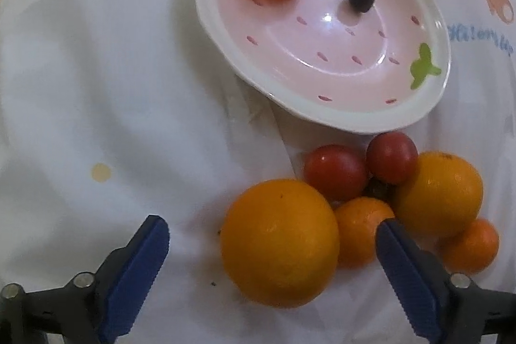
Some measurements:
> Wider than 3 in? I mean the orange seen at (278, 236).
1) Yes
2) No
2
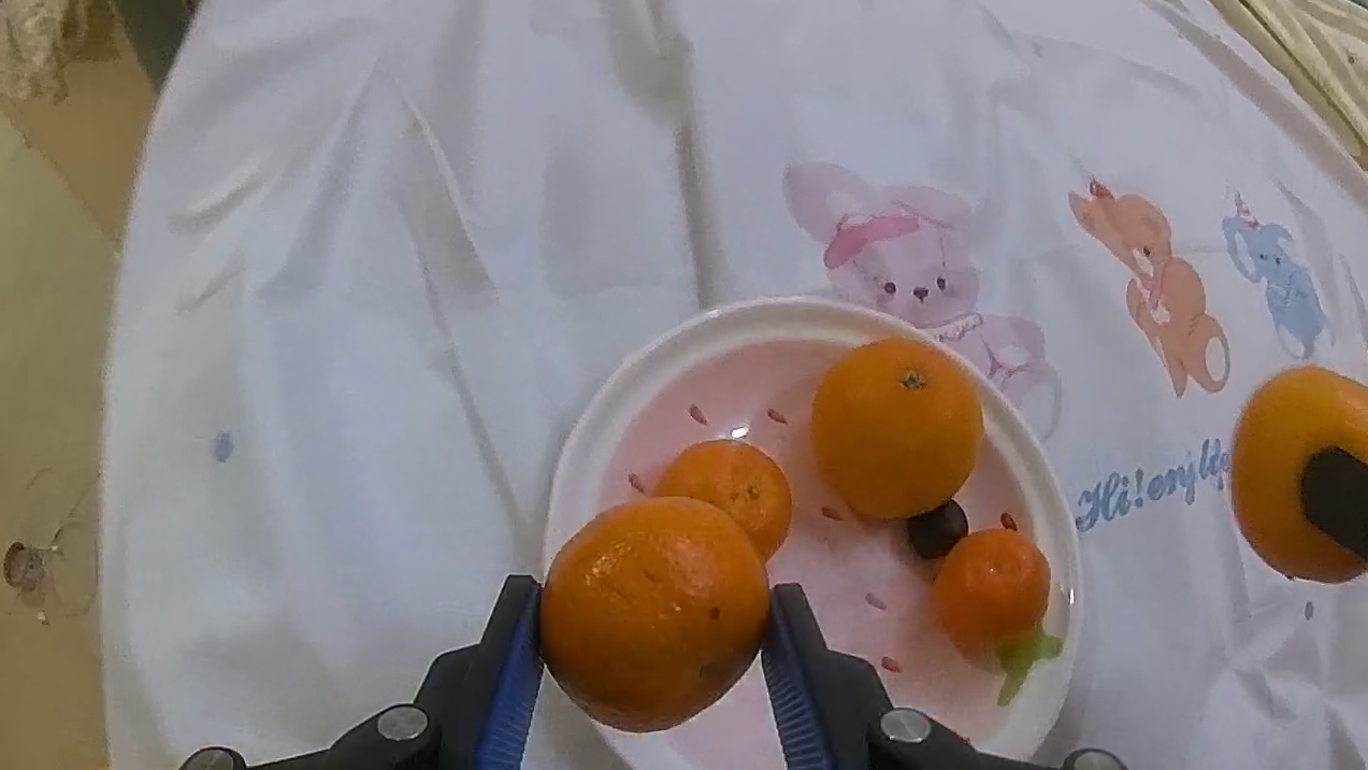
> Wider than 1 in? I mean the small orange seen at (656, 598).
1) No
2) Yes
2
